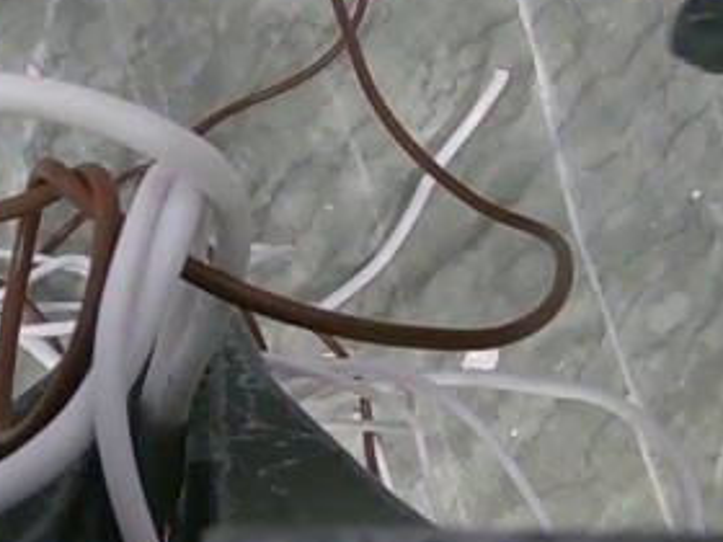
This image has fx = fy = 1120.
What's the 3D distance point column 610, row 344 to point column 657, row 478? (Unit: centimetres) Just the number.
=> 3.2
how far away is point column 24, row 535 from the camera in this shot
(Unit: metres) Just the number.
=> 0.068
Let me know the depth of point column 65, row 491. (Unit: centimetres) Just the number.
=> 7.9
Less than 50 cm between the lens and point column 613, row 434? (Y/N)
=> Y.
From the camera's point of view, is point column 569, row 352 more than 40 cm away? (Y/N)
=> N.
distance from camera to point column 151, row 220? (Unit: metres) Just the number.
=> 0.112
